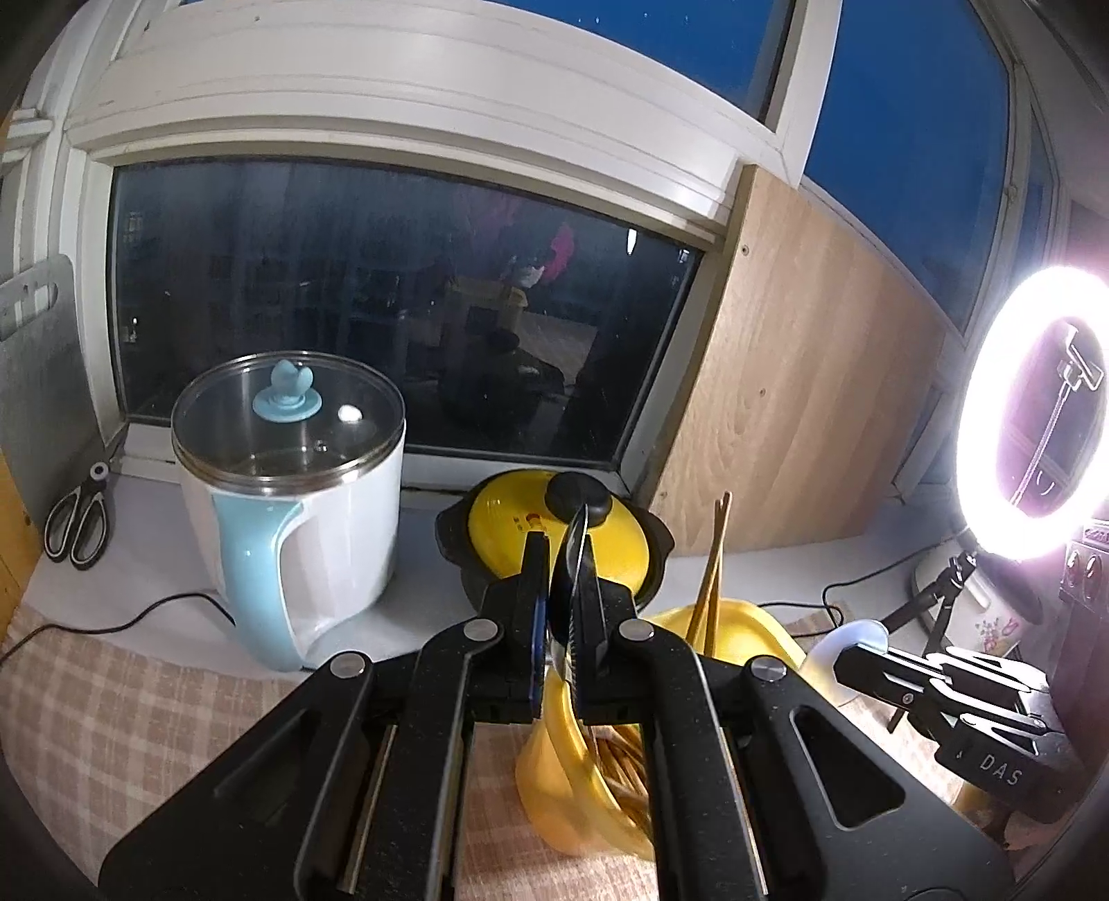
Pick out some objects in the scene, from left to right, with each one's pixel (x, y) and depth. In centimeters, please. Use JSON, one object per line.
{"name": "white electric pot", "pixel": [290, 463], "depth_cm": 19.9}
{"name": "yellow black casserole pot", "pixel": [484, 534], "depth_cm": 29.4}
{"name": "wooden board", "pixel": [813, 378], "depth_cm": 41.2}

